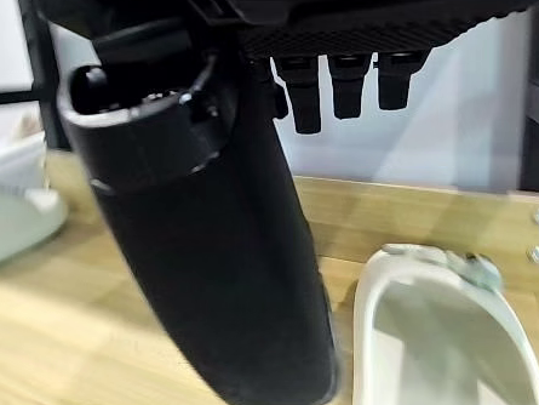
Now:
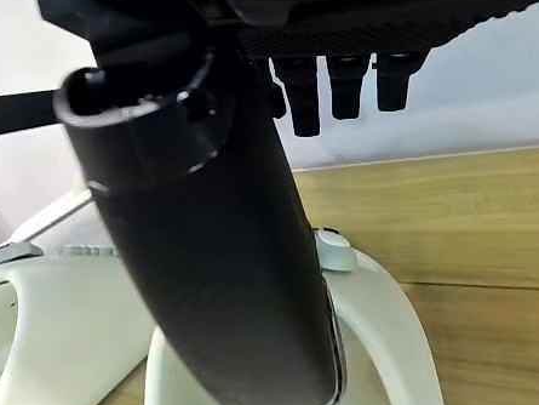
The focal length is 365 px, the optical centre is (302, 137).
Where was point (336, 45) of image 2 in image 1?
on the gripper
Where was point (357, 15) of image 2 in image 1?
on the gripper
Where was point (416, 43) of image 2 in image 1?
on the gripper
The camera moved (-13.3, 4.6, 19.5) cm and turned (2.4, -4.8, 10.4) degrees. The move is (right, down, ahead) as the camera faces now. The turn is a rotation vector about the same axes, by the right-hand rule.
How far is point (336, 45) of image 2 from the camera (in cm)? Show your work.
Match in image 1: it moves with the camera, so can't triangulate
Depth by eye ≈ 7.4 cm
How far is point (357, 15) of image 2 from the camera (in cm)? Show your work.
Match in image 1: it moves with the camera, so can't triangulate
Depth by eye ≈ 6.2 cm
